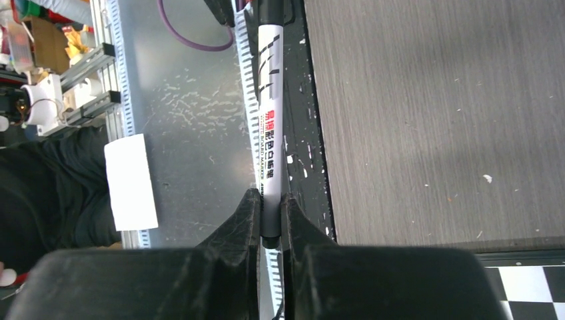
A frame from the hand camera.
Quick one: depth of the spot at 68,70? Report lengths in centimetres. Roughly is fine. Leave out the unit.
81
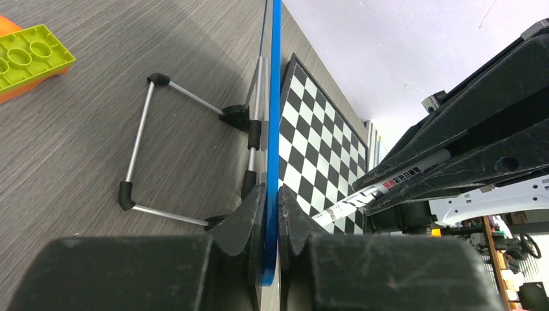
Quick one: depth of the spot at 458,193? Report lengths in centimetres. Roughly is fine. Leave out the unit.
19
